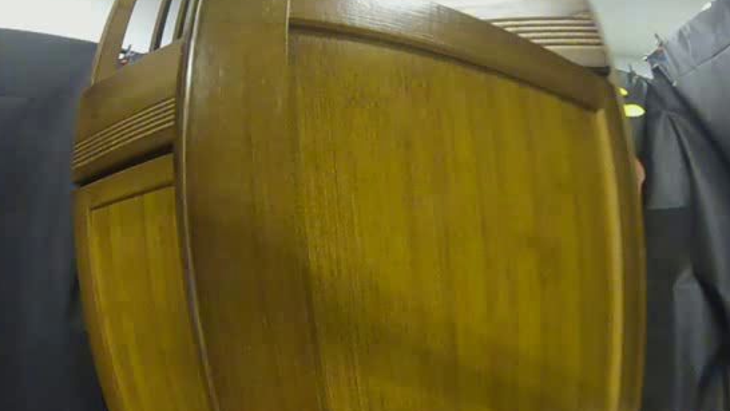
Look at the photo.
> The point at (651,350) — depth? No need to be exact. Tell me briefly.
I'd say 832 millimetres.
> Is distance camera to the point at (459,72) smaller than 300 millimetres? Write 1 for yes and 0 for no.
1
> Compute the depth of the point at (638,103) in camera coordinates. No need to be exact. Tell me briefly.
About 1164 millimetres.
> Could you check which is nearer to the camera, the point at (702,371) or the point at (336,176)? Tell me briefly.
The point at (336,176), I think.
